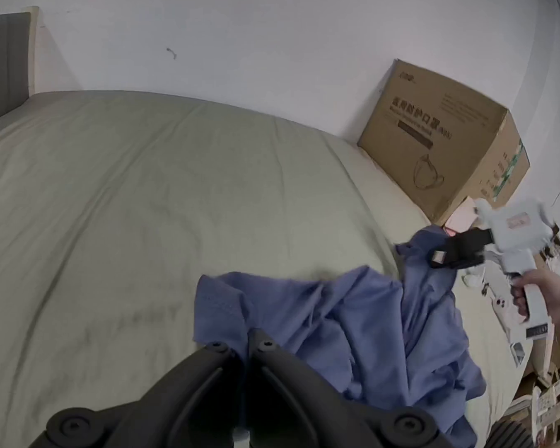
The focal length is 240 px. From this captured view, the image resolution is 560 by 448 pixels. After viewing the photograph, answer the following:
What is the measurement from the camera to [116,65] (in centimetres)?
58.8

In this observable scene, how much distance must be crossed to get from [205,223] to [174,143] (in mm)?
251

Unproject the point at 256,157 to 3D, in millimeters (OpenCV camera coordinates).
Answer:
(-51, -150, 515)

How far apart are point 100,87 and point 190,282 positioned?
2.965 feet

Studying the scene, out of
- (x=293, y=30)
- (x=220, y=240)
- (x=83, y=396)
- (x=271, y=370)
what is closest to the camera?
(x=271, y=370)

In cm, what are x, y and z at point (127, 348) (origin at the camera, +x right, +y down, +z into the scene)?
(-12.3, 10.4, 14.8)

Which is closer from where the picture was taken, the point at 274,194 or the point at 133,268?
the point at 133,268

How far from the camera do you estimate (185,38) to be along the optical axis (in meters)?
0.62

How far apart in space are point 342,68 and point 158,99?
0.76 meters

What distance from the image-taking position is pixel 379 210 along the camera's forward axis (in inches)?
22.33

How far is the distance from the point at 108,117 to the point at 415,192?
1.03 metres

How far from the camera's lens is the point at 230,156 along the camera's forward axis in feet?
1.55

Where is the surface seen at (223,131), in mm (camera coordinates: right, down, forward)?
(-141, -243, 575)

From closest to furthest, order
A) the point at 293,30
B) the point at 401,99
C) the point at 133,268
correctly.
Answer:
the point at 133,268, the point at 293,30, the point at 401,99

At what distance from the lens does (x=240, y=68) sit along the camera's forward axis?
2.510 feet

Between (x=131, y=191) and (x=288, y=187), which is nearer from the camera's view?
(x=131, y=191)

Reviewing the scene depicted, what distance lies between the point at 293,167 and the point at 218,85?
0.53 metres

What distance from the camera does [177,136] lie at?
0.47 meters

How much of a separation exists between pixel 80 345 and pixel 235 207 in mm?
269

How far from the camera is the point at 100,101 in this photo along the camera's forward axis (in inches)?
20.48

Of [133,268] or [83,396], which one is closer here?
[83,396]

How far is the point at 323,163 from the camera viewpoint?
65.1cm

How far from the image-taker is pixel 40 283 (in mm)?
141
